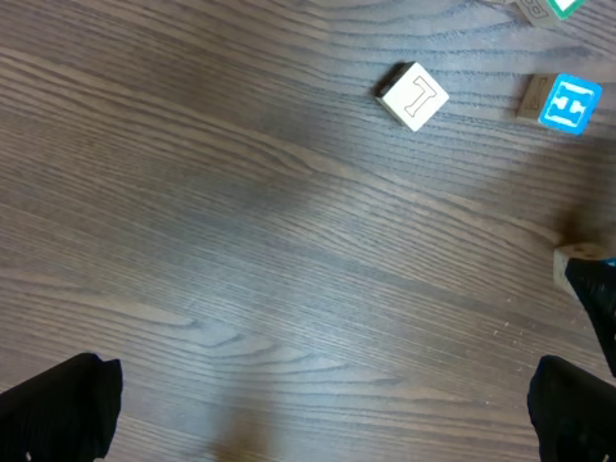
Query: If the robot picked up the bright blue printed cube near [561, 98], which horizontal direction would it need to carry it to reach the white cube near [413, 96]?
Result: left
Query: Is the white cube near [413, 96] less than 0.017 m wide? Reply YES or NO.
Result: NO
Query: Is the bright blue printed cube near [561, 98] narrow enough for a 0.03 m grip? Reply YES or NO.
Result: NO
